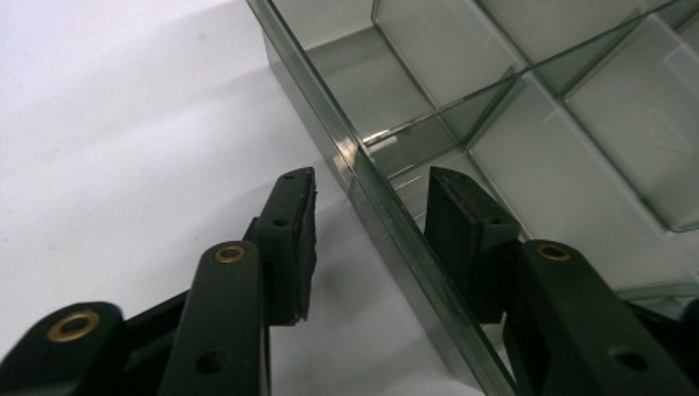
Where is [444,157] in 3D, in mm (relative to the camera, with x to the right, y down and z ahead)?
(34, -14, 127)

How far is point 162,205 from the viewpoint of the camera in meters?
0.11

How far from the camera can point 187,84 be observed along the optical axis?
0.13m

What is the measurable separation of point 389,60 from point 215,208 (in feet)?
0.28

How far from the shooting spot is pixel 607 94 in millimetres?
123

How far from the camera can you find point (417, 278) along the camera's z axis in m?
0.07

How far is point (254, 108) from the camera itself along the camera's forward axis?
0.13 metres

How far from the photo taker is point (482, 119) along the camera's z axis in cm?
11.1

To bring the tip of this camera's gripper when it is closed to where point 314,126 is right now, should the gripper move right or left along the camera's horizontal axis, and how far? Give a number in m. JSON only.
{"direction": "left", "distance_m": 0.022}

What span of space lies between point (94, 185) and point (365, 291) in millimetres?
93

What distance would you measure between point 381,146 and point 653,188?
0.10m

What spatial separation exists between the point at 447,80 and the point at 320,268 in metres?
0.08

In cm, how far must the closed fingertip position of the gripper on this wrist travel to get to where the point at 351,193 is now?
1.0

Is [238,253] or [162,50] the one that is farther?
[162,50]

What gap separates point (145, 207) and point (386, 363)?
89 millimetres

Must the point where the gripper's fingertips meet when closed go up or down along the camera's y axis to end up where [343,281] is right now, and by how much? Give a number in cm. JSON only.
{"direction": "down", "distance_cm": 2.4}

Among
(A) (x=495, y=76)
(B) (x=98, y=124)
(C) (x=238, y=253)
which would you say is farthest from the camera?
(B) (x=98, y=124)

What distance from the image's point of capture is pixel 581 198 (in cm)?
9.3

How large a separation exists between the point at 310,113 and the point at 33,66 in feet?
0.34

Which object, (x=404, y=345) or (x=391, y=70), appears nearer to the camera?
(x=404, y=345)

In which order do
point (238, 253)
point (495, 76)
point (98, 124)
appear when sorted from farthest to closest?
1. point (98, 124)
2. point (495, 76)
3. point (238, 253)

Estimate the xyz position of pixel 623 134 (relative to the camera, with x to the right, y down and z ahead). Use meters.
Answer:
(0.096, -0.022, 0.125)

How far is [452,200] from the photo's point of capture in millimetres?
80

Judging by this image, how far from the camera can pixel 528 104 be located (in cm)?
9.4

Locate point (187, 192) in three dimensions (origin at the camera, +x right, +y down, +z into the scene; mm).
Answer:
(-53, -2, 116)

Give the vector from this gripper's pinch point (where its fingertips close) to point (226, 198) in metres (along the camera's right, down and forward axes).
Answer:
(-0.050, -0.002, 0.005)
